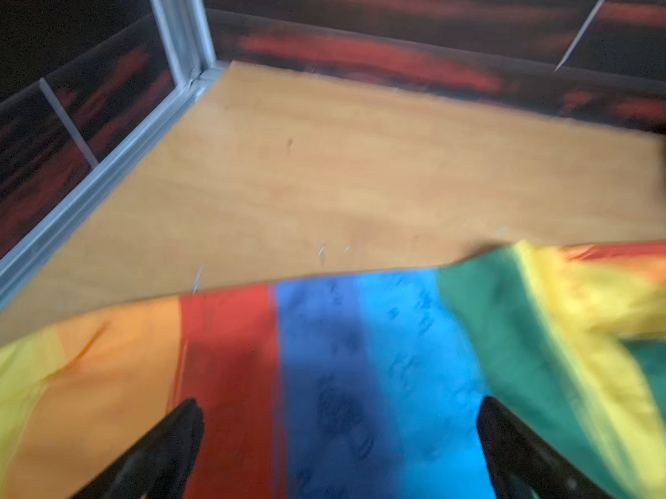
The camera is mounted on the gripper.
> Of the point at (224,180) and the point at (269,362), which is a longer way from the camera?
the point at (224,180)
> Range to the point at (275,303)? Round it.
approx. 17 centimetres
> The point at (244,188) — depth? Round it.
approx. 24 centimetres
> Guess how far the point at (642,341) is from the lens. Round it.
approx. 17 centimetres
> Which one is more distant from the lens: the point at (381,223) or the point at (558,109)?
the point at (558,109)
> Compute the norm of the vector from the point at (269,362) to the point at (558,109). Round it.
approx. 43 centimetres
